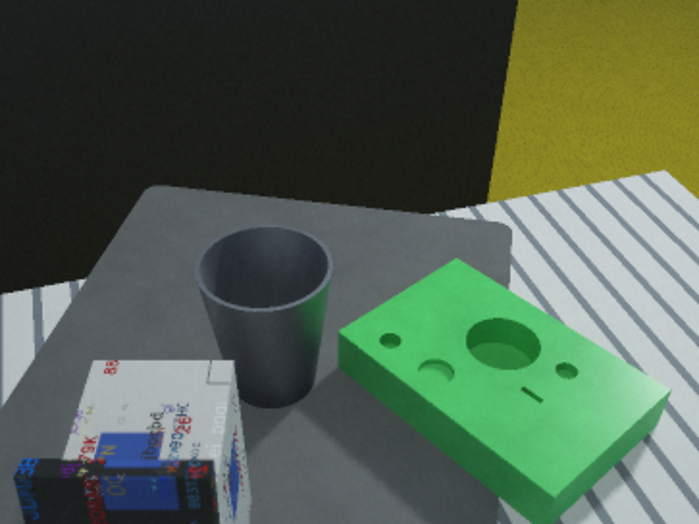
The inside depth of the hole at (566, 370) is 0.3 inches.
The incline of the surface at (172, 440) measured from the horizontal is 0°.
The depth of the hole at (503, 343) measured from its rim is 1.0 inches.
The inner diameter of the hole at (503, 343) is 2.0 inches.
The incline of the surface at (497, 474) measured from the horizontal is 90°.
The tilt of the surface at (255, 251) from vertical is 8°.
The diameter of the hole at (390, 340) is 0.6 inches.
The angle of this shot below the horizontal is 39°.
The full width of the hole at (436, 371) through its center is 1.0 inches.
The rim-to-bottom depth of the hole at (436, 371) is 0.2 inches.
